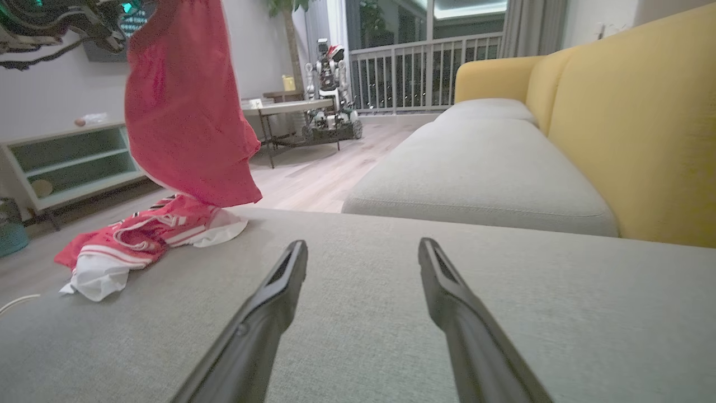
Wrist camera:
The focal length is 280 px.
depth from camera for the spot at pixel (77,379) about 22.2 centimetres
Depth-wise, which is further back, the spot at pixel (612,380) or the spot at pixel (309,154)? the spot at pixel (309,154)
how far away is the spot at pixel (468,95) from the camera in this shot about 258.2 centimetres
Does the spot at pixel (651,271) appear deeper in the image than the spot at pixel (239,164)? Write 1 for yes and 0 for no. 0
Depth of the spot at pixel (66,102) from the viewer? about 170.1 centimetres
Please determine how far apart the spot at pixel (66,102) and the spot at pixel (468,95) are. about 310.2 centimetres
